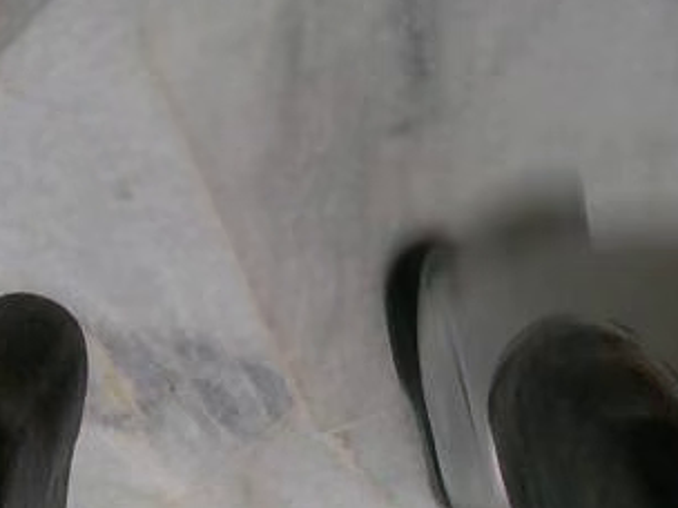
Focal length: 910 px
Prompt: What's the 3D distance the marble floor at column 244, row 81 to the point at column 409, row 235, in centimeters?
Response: That's roughly 15.1cm.

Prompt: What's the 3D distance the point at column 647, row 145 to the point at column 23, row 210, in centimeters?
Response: That's roughly 42.0cm.

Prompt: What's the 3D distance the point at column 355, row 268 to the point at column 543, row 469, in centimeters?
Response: That's roughly 52.5cm.

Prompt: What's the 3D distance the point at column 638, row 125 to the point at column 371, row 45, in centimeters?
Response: That's roughly 17.8cm.

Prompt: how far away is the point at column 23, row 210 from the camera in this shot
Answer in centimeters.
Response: 62.4cm, roughly.

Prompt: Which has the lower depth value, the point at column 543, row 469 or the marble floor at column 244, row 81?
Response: the point at column 543, row 469

